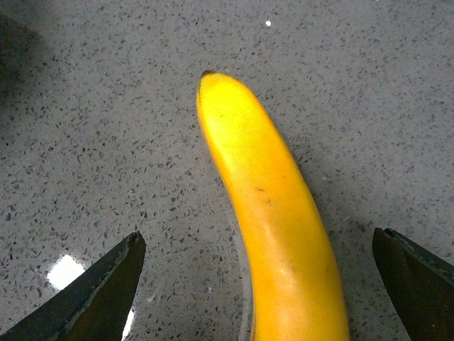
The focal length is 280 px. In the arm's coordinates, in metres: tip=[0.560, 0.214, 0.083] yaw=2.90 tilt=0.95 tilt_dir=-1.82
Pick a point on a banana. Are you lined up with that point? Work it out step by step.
Banana: pixel (296, 289)
Where the gripper would land if lowered straight down: (245, 246)
Error right in the image: about 0.018 m
Error up in the image: about -0.016 m
Image right, in the arm's axes = (cos(yaw), sin(yaw)) = (cos(2.90), sin(2.90)) = (-0.971, 0.239)
Image up, in the arm's axes = (-sin(yaw), cos(yaw)) = (-0.239, -0.971)
Move = error right * image right + error up * image up = 0.018 * (-0.971, 0.239) + (-0.016) * (-0.239, -0.971) = (-0.014, 0.020) m
New position = tip + move = (0.560, 0.214) + (-0.014, 0.020) = (0.546, 0.234) m
Length of the move = sqrt((-0.014)^2 + 0.020^2) = 0.024 m
Lined up (within 0.02 m)? 0.024 >= 0.02, so no
